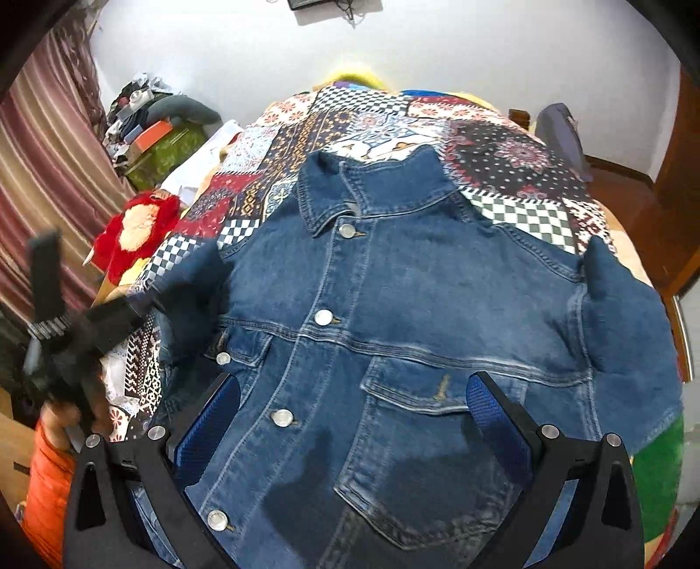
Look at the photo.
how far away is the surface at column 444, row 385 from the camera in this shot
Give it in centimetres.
19.5
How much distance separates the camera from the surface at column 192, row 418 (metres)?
0.074
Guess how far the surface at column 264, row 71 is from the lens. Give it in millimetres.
1054
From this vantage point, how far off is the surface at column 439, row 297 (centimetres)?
24.3
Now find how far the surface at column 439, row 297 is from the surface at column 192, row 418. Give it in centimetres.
22.0
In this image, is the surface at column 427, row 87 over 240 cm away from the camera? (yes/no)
No
